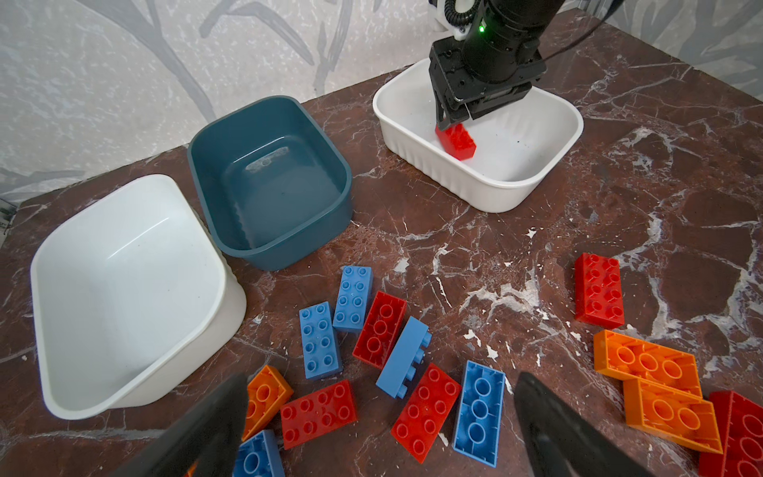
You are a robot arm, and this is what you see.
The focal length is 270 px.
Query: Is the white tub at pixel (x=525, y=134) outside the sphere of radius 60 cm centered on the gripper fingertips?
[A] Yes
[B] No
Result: [B]
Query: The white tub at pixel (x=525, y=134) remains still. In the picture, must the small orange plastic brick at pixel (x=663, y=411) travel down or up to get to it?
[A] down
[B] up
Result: [B]
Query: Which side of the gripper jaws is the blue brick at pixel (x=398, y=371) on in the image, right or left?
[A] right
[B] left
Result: [A]
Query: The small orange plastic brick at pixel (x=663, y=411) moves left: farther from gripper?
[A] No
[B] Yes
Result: [A]
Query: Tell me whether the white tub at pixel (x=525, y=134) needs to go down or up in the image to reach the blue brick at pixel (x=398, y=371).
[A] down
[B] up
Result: [A]
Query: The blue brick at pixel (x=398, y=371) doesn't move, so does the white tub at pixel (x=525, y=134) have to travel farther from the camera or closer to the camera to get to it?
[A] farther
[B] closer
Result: [B]
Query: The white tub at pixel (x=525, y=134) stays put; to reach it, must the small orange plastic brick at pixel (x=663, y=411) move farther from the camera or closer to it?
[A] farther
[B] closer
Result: [A]
